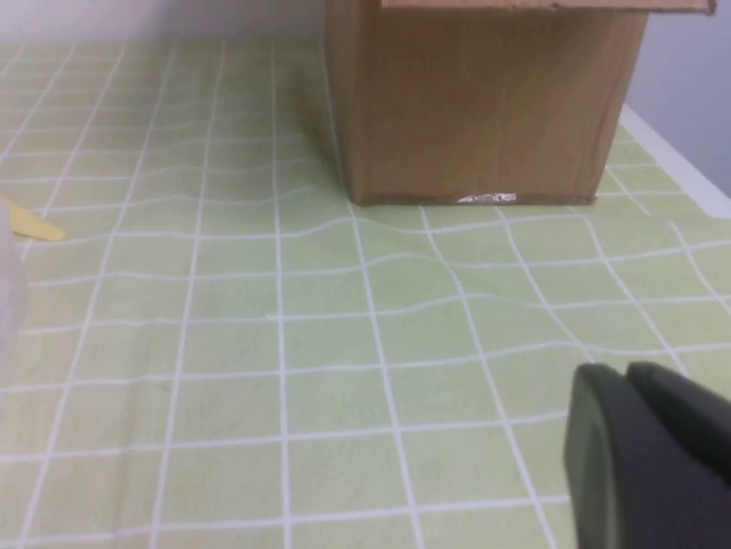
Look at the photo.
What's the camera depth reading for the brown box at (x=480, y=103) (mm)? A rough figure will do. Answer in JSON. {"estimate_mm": 407}
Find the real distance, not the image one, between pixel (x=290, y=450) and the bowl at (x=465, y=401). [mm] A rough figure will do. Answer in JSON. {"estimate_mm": null}
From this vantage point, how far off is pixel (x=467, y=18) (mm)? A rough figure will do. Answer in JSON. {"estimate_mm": 378}
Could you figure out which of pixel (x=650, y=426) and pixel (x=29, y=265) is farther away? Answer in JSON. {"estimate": "pixel (x=29, y=265)"}
